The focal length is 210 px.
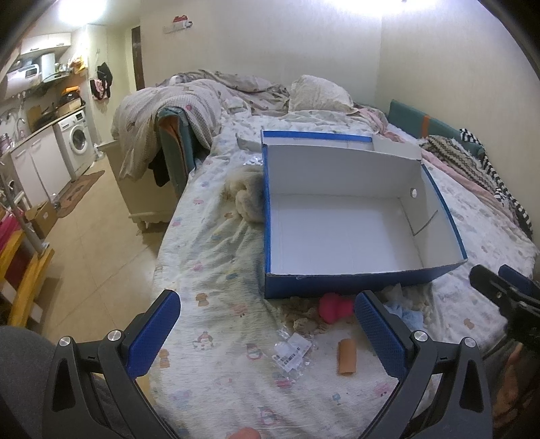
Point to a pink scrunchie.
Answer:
(332, 306)

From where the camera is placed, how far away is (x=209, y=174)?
54.3 centimetres

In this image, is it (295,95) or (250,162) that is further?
(295,95)

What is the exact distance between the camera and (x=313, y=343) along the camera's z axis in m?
0.25

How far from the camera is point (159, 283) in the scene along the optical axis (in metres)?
0.31

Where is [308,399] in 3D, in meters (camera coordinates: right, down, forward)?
(0.051, 0.209, 0.190)

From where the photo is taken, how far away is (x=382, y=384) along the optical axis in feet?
0.64

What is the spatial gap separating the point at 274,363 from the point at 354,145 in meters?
0.58

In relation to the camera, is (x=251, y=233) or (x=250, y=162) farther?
(x=250, y=162)

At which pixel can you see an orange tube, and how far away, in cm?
(348, 356), 23.1 cm

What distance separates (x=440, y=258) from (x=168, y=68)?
6.518 ft

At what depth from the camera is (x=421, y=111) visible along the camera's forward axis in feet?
3.29

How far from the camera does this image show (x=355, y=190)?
419 millimetres

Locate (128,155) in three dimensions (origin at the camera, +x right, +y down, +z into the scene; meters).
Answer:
(-0.507, -0.268, 0.596)

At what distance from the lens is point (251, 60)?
1.26 meters

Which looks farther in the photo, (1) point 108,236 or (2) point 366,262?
(1) point 108,236

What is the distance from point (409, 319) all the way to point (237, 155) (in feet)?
2.15

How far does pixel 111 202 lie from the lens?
4.358 feet

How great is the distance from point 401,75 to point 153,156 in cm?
190.8
